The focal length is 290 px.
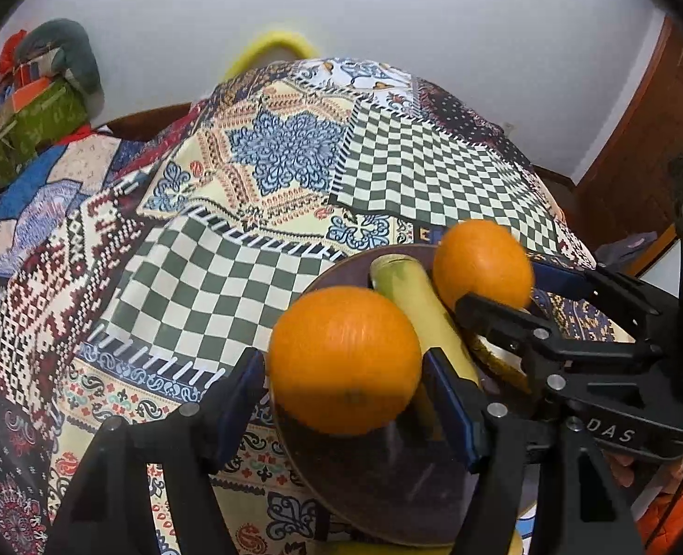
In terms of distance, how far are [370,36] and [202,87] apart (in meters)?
0.76

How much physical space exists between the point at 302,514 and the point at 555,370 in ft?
0.42

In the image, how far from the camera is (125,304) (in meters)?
0.13

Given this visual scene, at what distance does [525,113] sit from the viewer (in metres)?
1.18

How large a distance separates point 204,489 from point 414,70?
1427mm

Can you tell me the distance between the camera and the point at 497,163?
33.3cm

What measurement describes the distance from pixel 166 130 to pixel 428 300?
45.7cm

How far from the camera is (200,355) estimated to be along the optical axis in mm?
138

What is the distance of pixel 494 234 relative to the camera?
0.457ft

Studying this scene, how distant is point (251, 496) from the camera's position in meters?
0.10

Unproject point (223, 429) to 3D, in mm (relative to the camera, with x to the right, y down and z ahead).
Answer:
(-33, 42, 66)

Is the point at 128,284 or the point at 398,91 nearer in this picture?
the point at 128,284

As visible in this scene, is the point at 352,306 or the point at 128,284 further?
the point at 128,284

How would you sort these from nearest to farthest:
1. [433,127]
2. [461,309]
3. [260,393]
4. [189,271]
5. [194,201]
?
[260,393], [461,309], [189,271], [194,201], [433,127]

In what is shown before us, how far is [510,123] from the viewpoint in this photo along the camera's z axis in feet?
4.10

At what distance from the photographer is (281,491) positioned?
0.11 metres

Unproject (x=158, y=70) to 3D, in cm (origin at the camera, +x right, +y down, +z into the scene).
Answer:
(-80.2, -90.2, 80.3)
